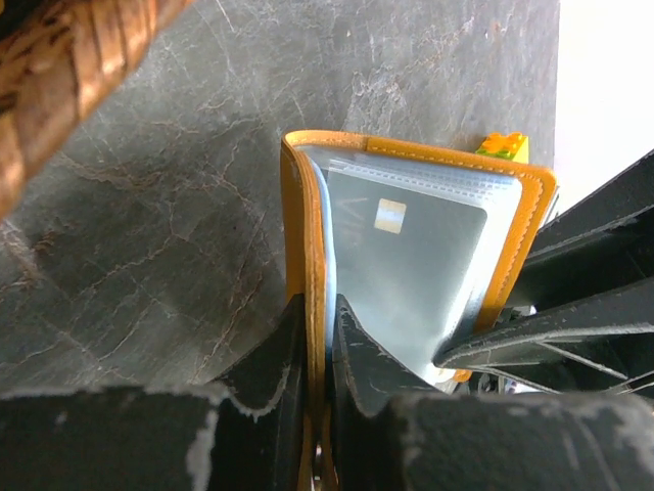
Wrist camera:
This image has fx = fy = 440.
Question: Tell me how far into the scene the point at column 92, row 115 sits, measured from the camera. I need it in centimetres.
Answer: 11

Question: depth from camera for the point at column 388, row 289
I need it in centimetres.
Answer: 16

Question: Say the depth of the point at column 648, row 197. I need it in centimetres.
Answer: 16

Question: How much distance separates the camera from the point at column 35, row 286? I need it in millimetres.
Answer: 105

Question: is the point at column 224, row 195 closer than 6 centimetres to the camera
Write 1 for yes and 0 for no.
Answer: 0

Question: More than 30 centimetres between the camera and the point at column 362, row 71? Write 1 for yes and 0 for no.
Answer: 0

